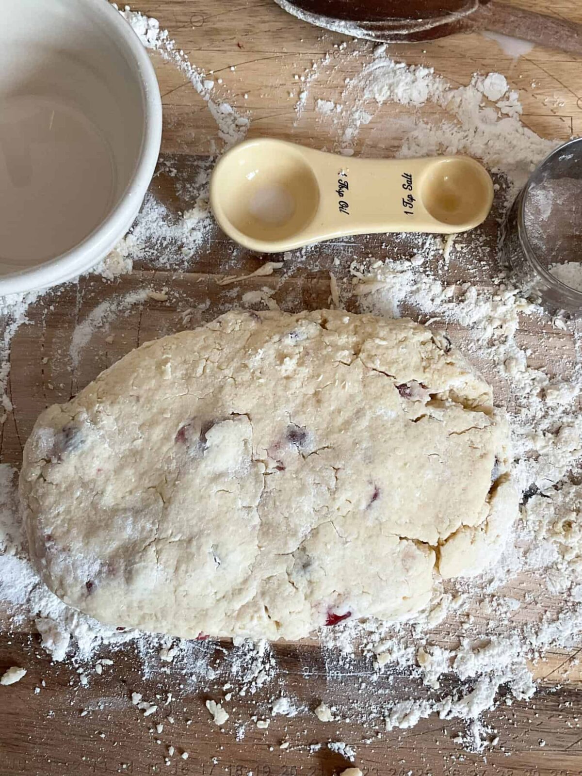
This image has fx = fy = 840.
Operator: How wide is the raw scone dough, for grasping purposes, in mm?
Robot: About 117 mm.
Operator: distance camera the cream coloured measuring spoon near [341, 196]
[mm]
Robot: Approximately 334 mm.
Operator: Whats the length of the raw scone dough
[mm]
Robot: 175 mm or so.
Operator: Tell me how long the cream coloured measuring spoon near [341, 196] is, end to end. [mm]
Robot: Somewhere around 113 mm.
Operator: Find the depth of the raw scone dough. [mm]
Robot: Around 301 mm.
